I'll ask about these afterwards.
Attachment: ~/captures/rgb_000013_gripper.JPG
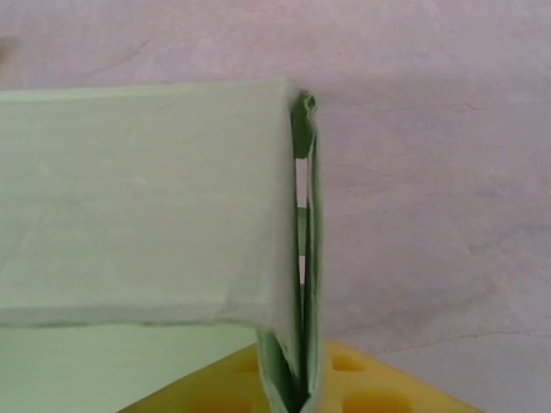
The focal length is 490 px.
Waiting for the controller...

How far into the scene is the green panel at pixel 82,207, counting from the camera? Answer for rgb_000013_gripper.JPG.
2.6 inches
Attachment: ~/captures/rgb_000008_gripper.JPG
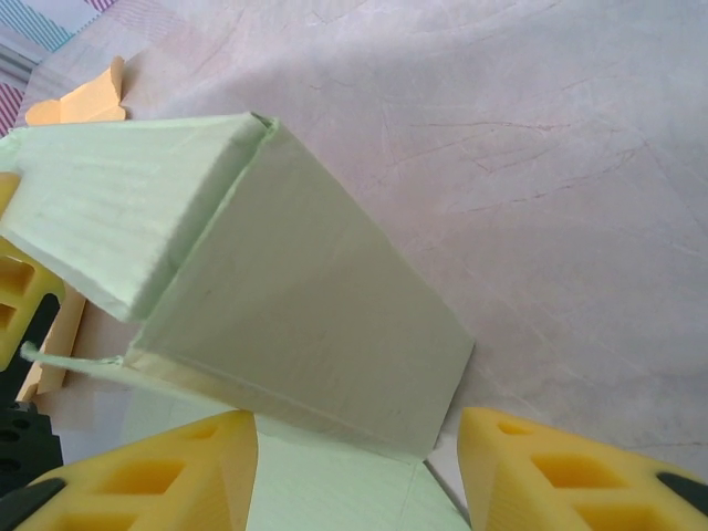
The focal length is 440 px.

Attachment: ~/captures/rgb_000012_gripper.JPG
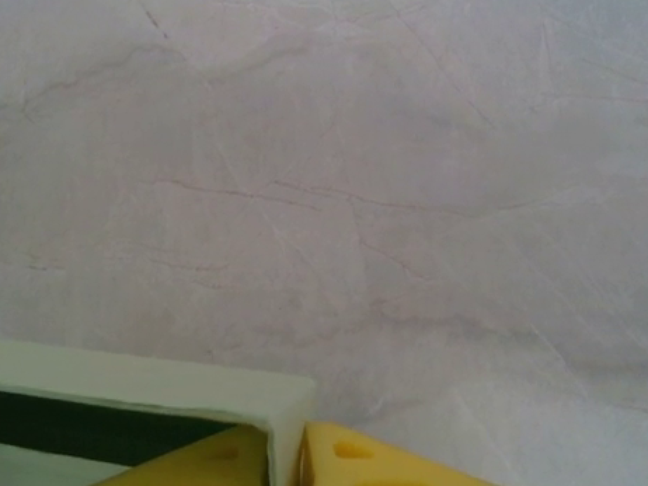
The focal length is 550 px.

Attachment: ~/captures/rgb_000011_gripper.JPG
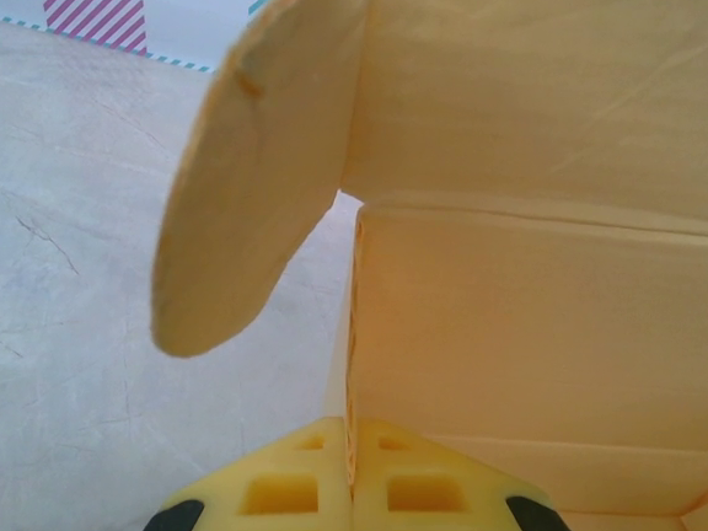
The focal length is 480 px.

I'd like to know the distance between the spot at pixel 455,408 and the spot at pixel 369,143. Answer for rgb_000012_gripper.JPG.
3.9 inches
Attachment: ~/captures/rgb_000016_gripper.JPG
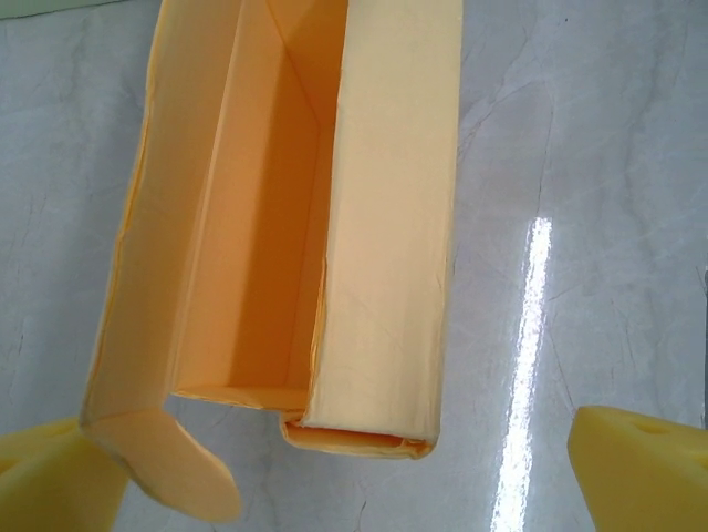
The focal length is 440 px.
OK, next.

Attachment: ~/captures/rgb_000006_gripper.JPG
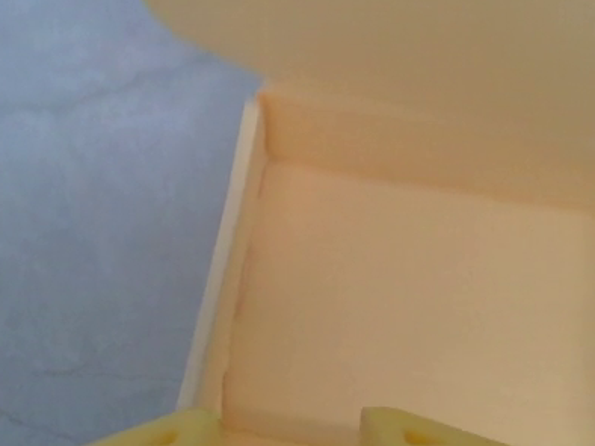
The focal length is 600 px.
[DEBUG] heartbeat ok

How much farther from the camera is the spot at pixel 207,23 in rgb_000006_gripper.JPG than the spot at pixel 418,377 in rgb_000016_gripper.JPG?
2.8 inches
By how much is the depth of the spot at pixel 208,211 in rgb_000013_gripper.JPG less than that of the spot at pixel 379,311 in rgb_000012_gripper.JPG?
5.1 inches
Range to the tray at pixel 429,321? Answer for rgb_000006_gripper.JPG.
8.2 inches
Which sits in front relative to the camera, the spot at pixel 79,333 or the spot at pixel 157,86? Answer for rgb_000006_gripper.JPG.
The spot at pixel 79,333
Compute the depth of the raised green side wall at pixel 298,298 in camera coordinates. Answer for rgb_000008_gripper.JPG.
3.1 inches
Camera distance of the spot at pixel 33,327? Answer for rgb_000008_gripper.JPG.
5.4 inches
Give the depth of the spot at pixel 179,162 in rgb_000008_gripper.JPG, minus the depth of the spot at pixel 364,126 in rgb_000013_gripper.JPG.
-9.2 inches
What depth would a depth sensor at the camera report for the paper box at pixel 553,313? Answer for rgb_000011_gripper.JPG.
3.8 inches
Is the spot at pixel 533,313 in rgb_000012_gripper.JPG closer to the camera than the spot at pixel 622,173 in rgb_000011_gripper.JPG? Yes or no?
No
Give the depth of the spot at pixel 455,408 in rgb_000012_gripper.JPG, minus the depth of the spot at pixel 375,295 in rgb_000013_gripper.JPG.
-2.6 inches
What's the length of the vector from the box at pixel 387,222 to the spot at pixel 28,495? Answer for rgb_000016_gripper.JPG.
3.5 inches
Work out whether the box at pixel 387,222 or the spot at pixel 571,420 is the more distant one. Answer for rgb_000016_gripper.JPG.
The spot at pixel 571,420
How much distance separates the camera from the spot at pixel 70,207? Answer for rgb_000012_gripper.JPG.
8.5 inches
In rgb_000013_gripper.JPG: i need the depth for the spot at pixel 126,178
2.8 inches
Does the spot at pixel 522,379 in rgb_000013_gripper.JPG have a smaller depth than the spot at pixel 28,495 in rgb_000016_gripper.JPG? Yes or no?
No
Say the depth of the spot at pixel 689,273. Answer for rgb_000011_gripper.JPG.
3.5 inches
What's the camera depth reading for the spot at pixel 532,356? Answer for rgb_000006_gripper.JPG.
8.0 inches
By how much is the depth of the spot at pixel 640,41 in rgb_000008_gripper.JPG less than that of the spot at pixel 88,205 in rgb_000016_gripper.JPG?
3.8 inches
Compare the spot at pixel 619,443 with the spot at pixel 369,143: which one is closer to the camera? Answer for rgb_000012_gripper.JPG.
The spot at pixel 619,443
